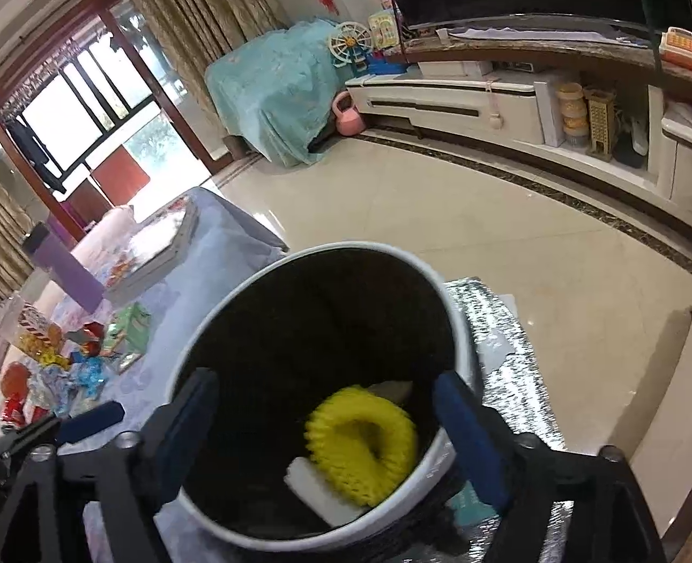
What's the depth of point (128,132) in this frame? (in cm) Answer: About 282.4cm
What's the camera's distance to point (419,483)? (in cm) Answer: About 10.9cm
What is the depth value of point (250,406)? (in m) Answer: About 0.241m
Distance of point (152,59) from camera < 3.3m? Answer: Yes
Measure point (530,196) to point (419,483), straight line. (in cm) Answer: About 99.8cm
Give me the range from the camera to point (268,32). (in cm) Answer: About 192.0cm
